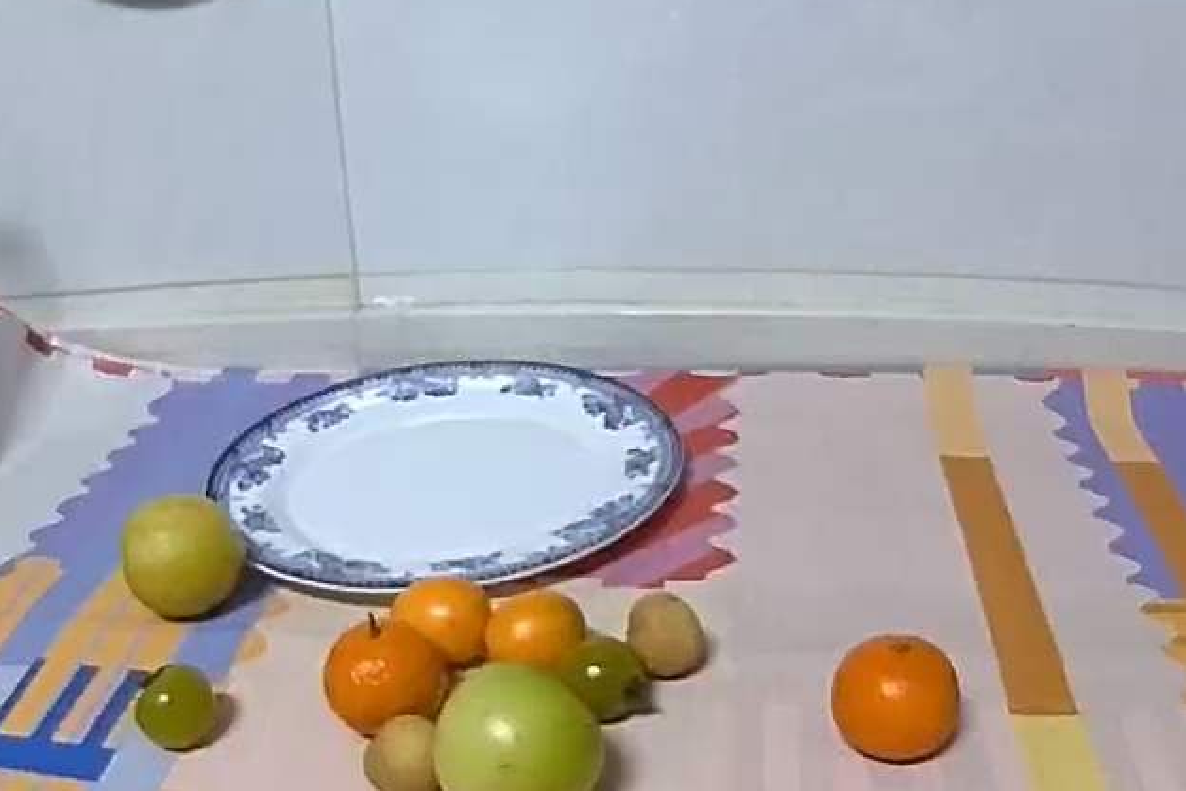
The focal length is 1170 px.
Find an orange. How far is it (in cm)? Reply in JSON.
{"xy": [897, 684], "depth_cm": 35.1}
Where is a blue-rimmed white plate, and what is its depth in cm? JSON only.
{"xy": [425, 471], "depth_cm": 53.9}
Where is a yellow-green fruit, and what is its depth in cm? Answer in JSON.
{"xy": [184, 555], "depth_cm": 41.8}
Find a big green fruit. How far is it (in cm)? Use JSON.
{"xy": [520, 759], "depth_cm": 31.9}
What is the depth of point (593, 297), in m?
0.615
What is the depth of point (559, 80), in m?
0.559
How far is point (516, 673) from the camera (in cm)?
33.3
